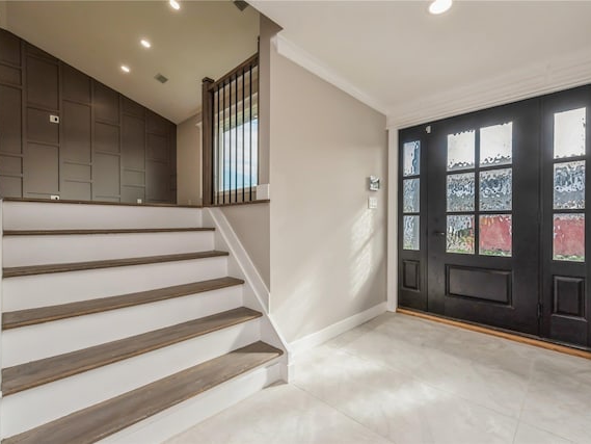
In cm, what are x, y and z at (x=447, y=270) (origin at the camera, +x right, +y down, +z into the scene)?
(161, 52, 281)

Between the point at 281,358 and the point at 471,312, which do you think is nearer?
the point at 281,358

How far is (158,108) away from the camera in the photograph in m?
5.15

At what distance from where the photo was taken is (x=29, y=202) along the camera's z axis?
1854 millimetres

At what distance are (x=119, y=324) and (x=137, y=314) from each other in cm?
10

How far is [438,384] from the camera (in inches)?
68.2

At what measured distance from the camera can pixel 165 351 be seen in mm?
1537

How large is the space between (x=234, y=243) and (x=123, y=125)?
4245 millimetres

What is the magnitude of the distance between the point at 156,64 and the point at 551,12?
4.35 meters

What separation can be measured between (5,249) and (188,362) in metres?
1.23

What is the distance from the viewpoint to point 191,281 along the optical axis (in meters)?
2.07

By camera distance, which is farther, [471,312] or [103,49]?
[103,49]

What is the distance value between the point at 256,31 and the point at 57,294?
9.33ft

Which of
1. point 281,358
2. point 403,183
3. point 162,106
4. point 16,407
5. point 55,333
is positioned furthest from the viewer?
point 162,106

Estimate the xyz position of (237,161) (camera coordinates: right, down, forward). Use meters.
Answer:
(-0.58, -0.60, 2.72)

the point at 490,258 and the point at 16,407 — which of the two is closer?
the point at 16,407

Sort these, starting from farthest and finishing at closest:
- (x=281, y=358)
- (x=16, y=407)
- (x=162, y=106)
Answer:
(x=162, y=106)
(x=281, y=358)
(x=16, y=407)

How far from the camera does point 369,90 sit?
276 cm

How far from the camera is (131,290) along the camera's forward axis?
178 cm

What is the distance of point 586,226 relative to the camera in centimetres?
208

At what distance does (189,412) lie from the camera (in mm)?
1410

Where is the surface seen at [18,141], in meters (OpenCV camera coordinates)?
(-4.15, -1.20, 4.17)

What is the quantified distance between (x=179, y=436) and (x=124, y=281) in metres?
0.95
